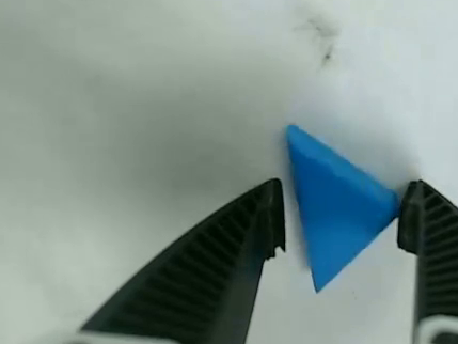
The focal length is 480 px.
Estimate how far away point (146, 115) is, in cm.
13.1
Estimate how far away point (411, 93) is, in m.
0.127
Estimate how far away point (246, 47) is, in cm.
12.2
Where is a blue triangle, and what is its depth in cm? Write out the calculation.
Pixel: (336, 203)
Edge pixels: (298, 209), (395, 192)
Size in pixels = sqrt((395 - 298)^2 + (209 - 192)^2) = 98 px
True size ≈ 2.7 cm
Distance from the camera = focal length * true size / size in pixels = 480 * 2.7 / 98 = 13.2 cm
